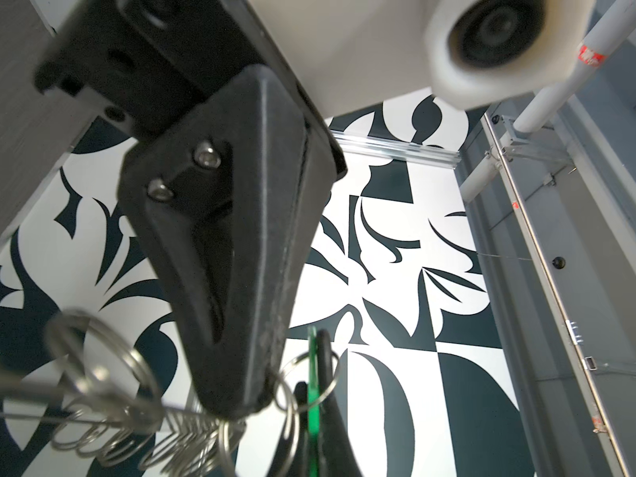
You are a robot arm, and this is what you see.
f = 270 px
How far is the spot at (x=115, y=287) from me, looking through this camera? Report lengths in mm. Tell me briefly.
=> About 484 mm from the camera.
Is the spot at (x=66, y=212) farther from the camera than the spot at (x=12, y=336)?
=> Yes
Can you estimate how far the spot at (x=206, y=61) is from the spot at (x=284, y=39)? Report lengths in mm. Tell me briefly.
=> Best guess: 31 mm.
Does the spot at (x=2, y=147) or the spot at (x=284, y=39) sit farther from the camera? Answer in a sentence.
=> The spot at (x=2, y=147) is deeper.
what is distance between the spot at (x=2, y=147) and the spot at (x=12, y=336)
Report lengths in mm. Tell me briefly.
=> Best guess: 297 mm.
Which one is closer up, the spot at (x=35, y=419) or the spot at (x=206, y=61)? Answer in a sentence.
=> Pretty sure it's the spot at (x=206, y=61).
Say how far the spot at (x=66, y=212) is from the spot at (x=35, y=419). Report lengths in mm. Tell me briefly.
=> Just about 351 mm.
